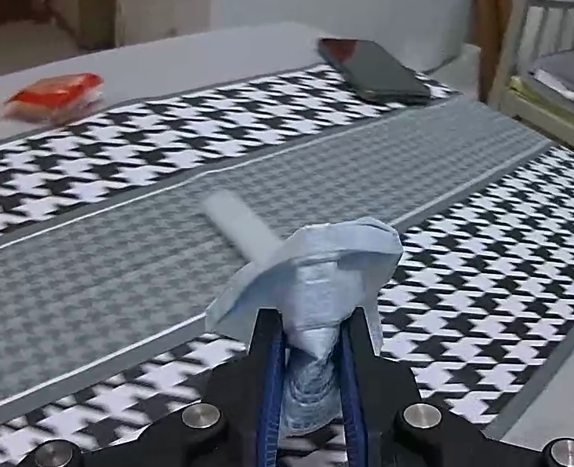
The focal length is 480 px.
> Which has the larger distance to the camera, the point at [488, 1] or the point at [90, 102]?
The point at [488, 1]
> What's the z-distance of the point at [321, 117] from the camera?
16.0 inches
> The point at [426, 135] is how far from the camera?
15.7 inches
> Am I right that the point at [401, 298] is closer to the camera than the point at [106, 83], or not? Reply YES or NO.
YES
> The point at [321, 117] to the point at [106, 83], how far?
8.3 inches
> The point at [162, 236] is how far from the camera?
10.7 inches
